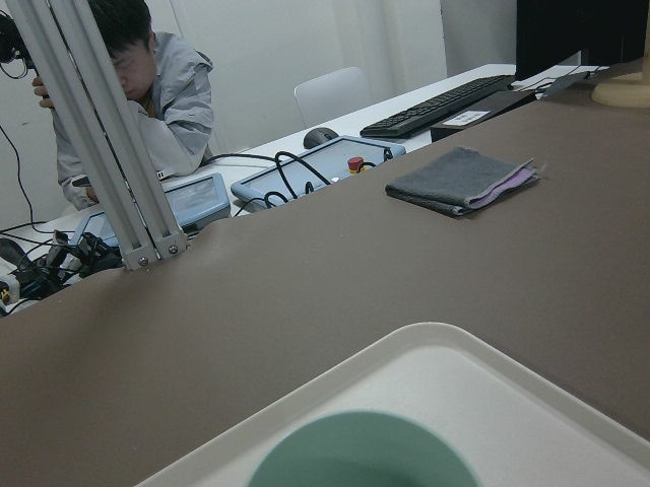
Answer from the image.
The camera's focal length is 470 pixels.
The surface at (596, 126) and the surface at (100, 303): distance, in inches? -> 24.5 in
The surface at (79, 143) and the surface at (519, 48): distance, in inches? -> 25.7 in
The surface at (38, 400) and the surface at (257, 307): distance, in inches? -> 7.1 in
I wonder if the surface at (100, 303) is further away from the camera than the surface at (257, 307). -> yep
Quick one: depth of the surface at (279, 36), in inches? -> 98.3 in
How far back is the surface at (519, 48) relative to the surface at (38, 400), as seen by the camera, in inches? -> 15.2 in
